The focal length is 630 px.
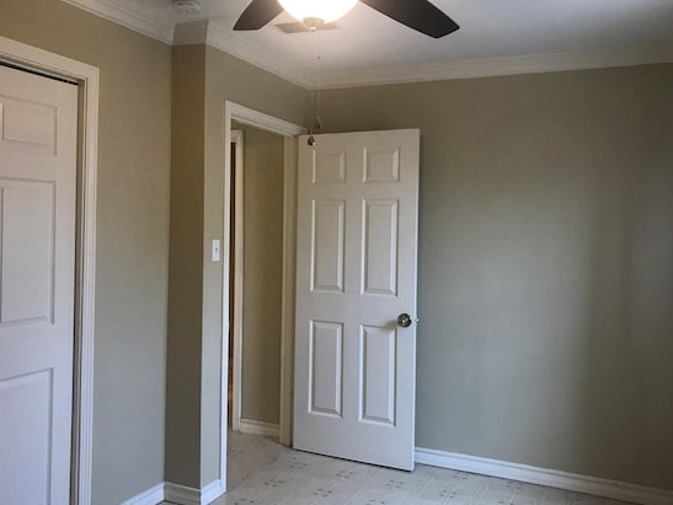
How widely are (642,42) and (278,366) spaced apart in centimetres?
284

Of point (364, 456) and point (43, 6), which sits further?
point (364, 456)

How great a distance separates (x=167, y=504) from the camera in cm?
316

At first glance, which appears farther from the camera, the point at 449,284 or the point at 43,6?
the point at 449,284

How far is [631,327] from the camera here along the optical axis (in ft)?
10.9

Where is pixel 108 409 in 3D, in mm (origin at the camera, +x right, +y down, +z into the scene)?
(-1027, 710, 2844)

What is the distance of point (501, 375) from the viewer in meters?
3.62

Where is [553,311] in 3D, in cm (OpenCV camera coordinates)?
(119, 32, 349)

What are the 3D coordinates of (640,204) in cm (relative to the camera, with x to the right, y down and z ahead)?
(158, -25, 329)

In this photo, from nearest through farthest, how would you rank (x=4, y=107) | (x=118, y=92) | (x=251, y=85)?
(x=4, y=107), (x=118, y=92), (x=251, y=85)

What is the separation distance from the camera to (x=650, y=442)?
10.9ft

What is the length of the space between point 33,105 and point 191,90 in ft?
2.68

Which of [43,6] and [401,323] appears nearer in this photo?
[43,6]

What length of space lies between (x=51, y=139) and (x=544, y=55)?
8.27 ft

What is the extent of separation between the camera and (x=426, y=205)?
148 inches

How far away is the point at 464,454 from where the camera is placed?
12.2ft

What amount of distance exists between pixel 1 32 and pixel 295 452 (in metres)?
2.81

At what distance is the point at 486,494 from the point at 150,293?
205cm

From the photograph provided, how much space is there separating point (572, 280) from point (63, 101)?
8.77 feet

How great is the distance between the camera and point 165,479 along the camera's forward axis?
10.5ft

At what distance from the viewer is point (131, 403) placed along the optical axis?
2.97 meters

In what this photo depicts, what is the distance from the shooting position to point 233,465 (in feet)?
12.3

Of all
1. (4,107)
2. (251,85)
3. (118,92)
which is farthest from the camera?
(251,85)
